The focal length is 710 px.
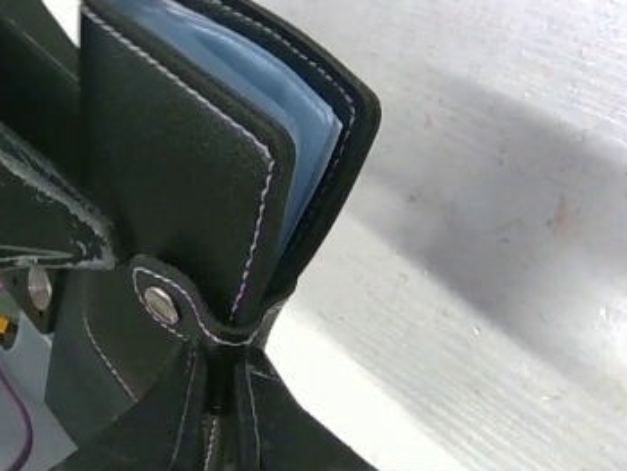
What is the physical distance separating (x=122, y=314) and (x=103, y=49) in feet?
0.218

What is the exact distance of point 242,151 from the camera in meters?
0.119

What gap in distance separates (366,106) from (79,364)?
35.3 centimetres

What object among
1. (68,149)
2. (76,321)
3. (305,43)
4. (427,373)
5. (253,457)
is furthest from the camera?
(76,321)

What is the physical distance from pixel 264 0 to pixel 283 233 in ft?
0.604

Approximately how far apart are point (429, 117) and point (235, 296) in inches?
5.18

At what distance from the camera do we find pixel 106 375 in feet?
1.327

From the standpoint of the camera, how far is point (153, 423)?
94mm

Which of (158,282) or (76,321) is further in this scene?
(76,321)

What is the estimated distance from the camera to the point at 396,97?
24.9cm

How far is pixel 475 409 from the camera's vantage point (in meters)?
0.239

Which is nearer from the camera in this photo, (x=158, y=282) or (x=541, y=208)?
(x=158, y=282)

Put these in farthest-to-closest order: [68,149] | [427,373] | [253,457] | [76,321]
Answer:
1. [76,321]
2. [427,373]
3. [68,149]
4. [253,457]

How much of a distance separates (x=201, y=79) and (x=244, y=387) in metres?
0.054

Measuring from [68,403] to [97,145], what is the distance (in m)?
0.340

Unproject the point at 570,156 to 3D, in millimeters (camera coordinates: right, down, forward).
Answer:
(72, -22, 210)

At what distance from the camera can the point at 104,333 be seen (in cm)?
18.4

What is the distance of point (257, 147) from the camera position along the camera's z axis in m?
0.116

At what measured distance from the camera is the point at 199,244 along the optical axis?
135 mm

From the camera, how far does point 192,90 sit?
0.406 feet

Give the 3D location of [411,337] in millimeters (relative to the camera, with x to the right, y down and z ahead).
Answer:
(34, 36, 255)

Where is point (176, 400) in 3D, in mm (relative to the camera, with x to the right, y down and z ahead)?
(-21, 25, 105)

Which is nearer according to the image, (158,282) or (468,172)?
(158,282)
